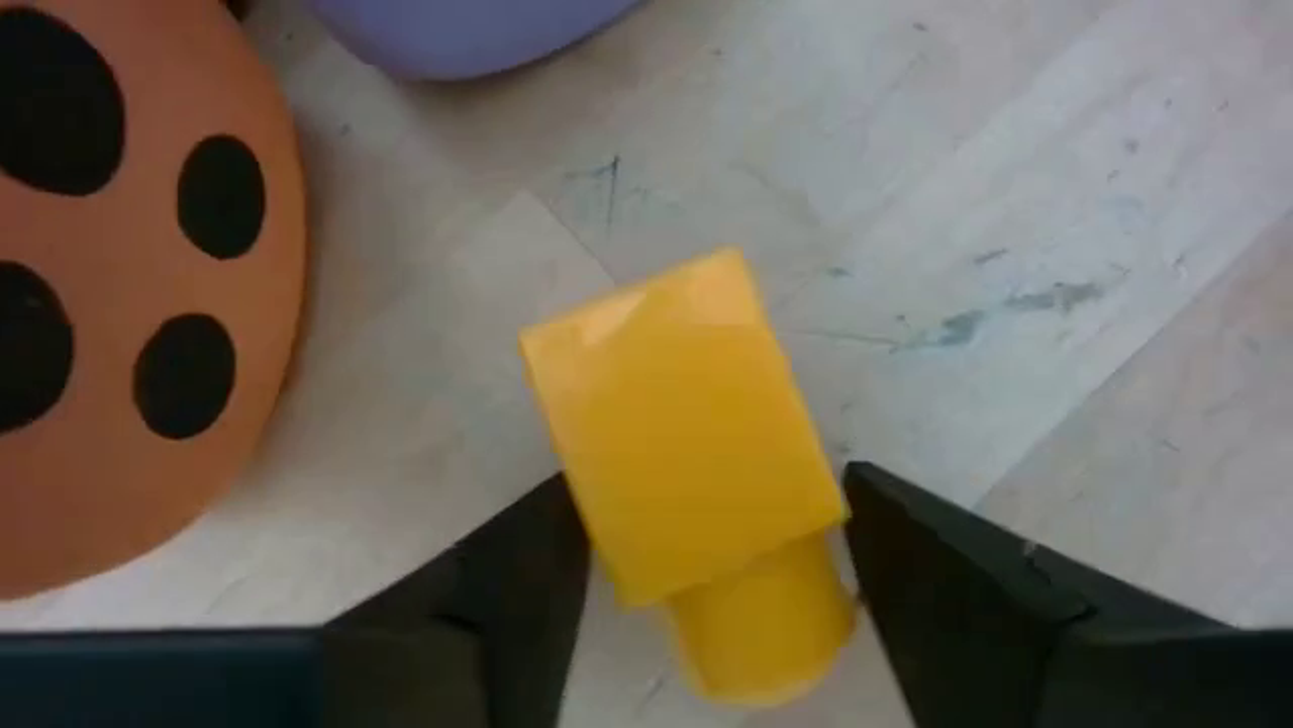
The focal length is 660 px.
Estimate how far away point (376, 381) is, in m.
0.12
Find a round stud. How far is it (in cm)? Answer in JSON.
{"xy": [758, 615], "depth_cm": 8.9}
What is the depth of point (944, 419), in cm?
11.6
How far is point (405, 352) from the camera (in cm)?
11.9
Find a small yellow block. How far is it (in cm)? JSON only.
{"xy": [685, 449], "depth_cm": 8.3}
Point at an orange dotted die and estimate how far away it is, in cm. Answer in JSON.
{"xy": [122, 286], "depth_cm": 7.8}
